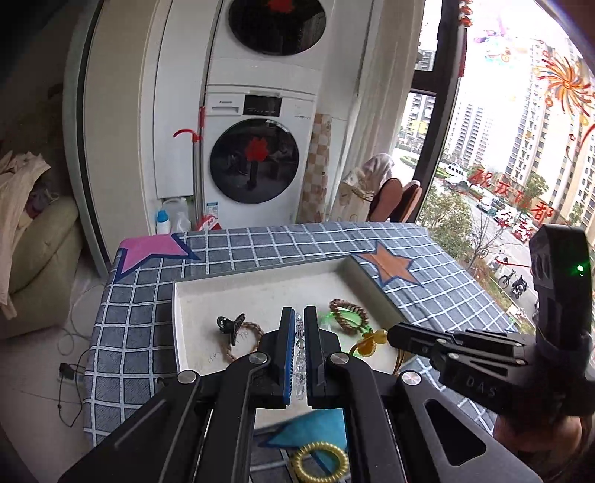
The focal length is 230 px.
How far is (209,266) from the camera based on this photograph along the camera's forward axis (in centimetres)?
36.1

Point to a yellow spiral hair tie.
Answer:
(320, 460)

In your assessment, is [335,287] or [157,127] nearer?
[335,287]

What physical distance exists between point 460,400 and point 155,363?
0.401 metres

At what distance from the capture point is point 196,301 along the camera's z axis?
29.6 cm

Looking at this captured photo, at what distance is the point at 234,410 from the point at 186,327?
25.2cm

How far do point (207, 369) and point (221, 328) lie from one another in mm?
53

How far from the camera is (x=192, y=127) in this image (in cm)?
82.7

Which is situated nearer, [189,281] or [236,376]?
[236,376]

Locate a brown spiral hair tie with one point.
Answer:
(348, 314)

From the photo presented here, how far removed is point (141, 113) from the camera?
1.939 feet

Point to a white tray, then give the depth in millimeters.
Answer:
(193, 297), 299 millimeters

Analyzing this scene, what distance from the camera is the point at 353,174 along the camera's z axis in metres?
1.039

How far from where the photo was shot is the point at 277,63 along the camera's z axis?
0.834 m

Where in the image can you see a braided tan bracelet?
(248,335)

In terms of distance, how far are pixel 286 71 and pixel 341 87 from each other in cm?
46.4

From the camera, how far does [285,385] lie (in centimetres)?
6.7

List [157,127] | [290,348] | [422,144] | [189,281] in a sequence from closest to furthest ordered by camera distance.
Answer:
[290,348], [189,281], [157,127], [422,144]

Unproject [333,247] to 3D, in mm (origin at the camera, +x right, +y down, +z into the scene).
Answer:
(66, -13, 461)

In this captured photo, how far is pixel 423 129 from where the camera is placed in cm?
102.2

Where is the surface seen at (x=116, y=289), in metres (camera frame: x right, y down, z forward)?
(-0.289, 0.056, 0.274)

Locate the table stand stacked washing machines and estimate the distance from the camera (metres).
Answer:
[257, 159], 1.134 metres

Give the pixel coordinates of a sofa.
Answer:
(44, 252)
